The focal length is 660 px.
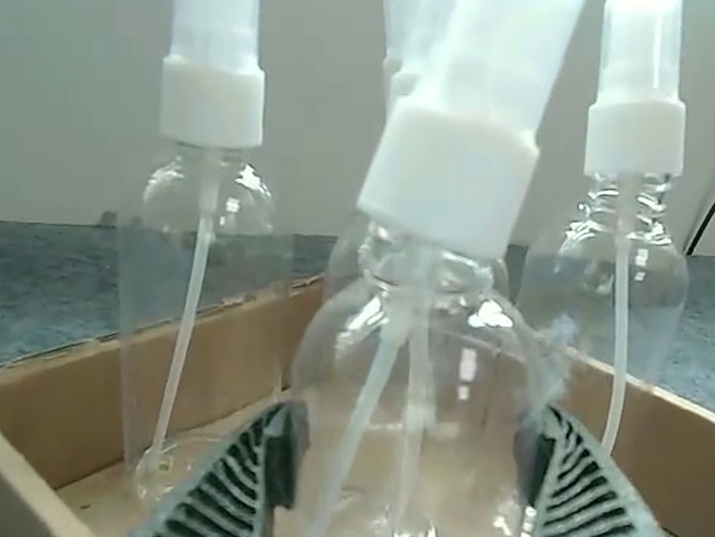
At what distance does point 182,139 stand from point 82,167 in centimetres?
24.6

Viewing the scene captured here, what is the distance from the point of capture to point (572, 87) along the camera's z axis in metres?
0.405

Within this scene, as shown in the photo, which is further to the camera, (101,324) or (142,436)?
(101,324)

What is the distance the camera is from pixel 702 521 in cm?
18.5

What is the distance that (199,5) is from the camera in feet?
0.469

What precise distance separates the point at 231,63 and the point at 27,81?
0.246 m

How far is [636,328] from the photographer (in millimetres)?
159

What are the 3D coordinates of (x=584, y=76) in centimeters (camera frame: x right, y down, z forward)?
(14.0, -11.9, 40.4)

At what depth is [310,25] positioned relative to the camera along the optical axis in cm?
36.0

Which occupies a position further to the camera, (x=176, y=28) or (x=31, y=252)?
(x=31, y=252)

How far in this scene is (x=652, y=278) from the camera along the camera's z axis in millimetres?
155

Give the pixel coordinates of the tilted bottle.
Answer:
(411, 382)

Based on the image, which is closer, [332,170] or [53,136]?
[53,136]

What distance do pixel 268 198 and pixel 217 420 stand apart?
0.205 ft

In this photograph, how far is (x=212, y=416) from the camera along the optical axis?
0.585 feet

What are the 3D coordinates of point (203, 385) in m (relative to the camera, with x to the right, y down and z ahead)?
(-0.039, 0.030, 0.173)

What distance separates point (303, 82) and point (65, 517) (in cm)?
28.7

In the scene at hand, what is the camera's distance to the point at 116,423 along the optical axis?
19.4 centimetres
